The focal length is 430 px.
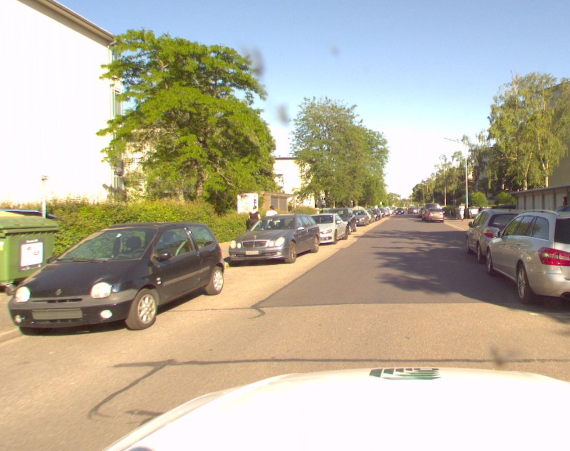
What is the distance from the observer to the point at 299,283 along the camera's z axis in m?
9.19

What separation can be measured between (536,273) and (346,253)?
941cm

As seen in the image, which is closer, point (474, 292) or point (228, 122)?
point (474, 292)

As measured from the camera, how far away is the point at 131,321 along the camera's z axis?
639 cm

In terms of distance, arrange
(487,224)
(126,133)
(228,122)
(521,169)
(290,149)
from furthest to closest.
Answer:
(290,149)
(521,169)
(228,122)
(126,133)
(487,224)

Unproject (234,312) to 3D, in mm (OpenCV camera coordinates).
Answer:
(-689, 1310, 7013)

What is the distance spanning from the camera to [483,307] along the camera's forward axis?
19.5ft

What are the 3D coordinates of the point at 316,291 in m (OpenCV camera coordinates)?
(0.63, 1.22, 8.12)

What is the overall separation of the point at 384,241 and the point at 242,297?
458 inches

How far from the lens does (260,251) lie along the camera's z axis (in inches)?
499

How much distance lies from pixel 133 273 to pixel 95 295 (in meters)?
0.47

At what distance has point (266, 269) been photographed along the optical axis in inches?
473

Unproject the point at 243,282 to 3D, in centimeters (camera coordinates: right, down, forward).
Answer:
(-81, 124, 1009)

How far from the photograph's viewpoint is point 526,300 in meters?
6.03

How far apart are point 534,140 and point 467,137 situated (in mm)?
21637

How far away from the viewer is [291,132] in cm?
6687

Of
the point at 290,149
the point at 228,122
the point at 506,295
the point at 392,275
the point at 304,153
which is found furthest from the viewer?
the point at 290,149

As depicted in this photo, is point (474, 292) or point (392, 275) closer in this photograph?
point (474, 292)

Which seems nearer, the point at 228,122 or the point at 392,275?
the point at 392,275

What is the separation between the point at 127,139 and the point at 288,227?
13499 mm

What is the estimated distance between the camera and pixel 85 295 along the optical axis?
621 centimetres

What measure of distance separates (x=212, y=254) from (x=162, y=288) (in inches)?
68.0

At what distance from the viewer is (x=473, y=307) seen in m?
6.03
